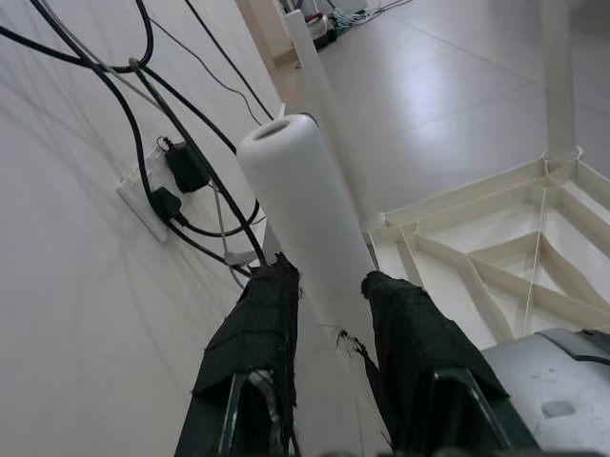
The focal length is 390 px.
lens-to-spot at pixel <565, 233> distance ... 529 mm.
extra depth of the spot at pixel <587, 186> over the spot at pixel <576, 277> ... 116 mm.
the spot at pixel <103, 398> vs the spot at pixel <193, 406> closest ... The spot at pixel <193, 406>.
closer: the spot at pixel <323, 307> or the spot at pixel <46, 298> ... The spot at pixel <323, 307>.
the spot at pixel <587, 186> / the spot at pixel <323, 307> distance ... 634 mm.
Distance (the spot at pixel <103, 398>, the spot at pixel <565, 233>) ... 568 mm.
